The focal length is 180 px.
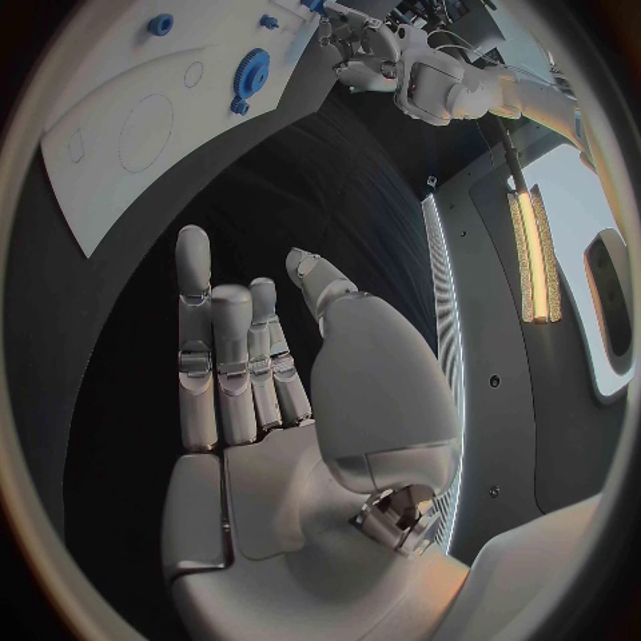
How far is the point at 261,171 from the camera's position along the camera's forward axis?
757mm

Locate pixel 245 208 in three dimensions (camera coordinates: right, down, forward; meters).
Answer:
(-0.299, -0.378, 0.674)

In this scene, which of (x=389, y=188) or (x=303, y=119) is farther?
(x=389, y=188)

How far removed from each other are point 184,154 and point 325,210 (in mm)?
916

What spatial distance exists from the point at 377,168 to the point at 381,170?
114 mm

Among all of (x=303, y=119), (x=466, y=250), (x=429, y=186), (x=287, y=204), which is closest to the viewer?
(x=287, y=204)

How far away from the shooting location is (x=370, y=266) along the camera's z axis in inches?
44.30

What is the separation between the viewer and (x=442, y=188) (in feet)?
7.064

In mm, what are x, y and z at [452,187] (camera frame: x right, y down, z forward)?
(2055, -1600, 1962)

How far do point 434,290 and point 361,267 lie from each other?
1366mm

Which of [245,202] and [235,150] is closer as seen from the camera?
[235,150]

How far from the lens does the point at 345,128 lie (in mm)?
1428

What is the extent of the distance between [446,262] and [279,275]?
209.7 centimetres

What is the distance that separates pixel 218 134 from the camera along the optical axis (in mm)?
184

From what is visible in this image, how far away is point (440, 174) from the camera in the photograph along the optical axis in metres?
2.065

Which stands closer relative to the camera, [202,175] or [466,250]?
[202,175]

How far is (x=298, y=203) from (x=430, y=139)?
8.184 ft

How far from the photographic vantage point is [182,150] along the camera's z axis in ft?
0.464

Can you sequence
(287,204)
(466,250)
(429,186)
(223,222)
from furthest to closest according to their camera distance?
(429,186) > (466,250) > (287,204) > (223,222)

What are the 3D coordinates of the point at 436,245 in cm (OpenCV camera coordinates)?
(162.3, -81.1, 202.7)

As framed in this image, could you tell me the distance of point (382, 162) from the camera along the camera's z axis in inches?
70.94

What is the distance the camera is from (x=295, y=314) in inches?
28.28

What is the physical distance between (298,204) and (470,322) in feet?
5.528
